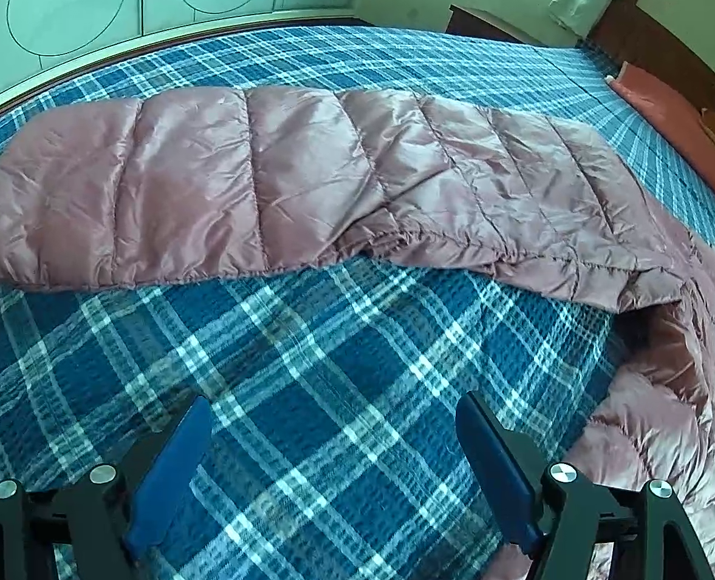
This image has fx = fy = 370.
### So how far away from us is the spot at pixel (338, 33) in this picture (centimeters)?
About 33.1 centimeters from the camera.

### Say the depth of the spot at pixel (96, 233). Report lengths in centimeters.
Its depth is about 12.2 centimeters.

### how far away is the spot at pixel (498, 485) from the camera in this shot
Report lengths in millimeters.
80 millimeters from the camera.

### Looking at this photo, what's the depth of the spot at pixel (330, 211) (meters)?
Its depth is about 0.161 meters.

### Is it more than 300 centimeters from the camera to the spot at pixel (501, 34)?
Nope

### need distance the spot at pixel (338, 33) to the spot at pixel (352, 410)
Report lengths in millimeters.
Roughly 378 millimeters in a straight line.

